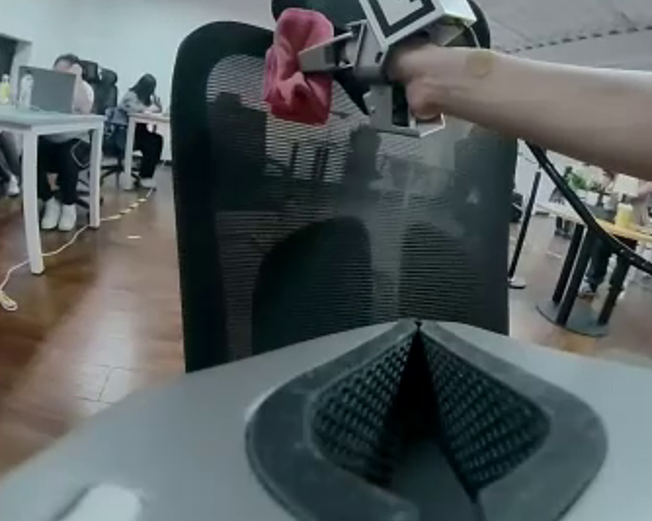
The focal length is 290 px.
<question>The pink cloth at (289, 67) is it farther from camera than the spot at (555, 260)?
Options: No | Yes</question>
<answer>No</answer>
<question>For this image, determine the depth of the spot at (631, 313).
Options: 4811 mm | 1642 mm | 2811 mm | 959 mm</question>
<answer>1642 mm</answer>
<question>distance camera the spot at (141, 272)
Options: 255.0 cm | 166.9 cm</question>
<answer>166.9 cm</answer>
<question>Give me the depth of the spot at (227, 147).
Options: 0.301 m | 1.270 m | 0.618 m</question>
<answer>0.301 m</answer>
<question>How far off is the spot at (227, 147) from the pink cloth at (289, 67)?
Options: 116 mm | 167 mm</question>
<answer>116 mm</answer>
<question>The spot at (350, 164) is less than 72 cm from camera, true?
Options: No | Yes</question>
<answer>Yes</answer>
